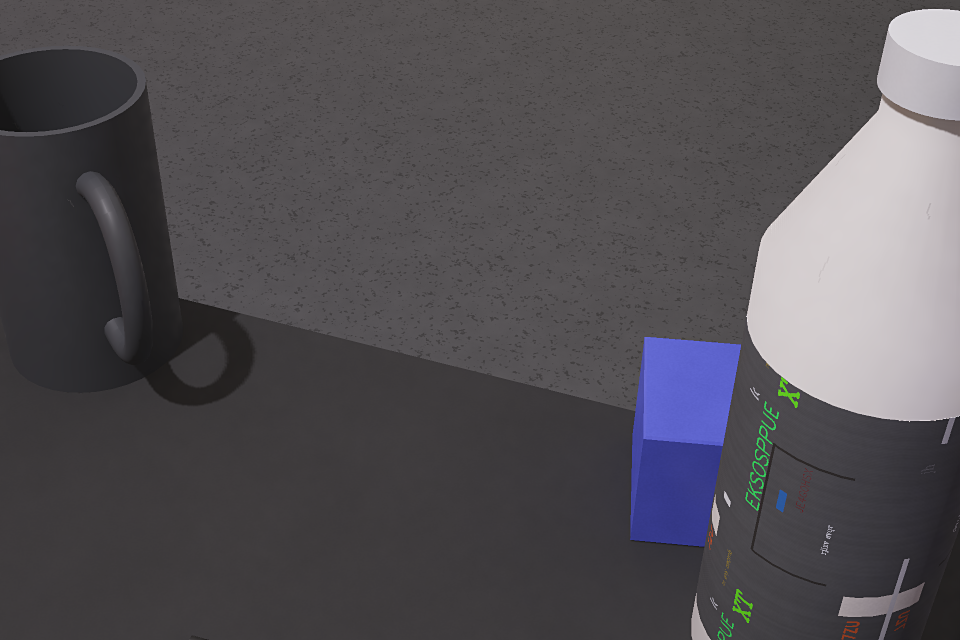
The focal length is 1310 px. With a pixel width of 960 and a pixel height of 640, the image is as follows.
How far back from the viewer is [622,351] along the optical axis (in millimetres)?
1689

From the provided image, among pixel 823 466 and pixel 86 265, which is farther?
pixel 86 265

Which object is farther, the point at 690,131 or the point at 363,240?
the point at 690,131

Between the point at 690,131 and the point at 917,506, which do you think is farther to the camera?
the point at 690,131

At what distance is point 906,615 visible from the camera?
0.37 meters

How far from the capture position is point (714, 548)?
38.9 cm

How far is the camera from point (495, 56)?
2.35 metres

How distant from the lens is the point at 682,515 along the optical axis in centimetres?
44.5

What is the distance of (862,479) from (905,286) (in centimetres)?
5.6

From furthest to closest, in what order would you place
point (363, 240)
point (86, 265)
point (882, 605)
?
point (363, 240) → point (86, 265) → point (882, 605)

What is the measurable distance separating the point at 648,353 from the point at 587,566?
77 millimetres

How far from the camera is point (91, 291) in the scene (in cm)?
48.5

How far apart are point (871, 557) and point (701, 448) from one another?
3.40 inches

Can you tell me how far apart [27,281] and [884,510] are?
31.3 centimetres

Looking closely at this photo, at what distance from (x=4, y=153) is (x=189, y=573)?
0.514ft

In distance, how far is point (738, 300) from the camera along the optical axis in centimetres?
178.2

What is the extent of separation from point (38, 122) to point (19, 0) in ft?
7.15

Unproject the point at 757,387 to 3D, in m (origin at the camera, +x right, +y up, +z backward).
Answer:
(0.073, -0.018, -0.343)

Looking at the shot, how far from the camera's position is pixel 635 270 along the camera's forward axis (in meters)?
1.83

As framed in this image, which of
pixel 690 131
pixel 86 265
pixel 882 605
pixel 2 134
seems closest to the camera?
pixel 882 605

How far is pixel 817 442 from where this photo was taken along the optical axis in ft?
1.09

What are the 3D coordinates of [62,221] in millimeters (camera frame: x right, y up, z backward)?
(-148, 35, -464)

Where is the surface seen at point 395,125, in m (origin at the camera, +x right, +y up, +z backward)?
(-0.139, 0.319, -2.145)
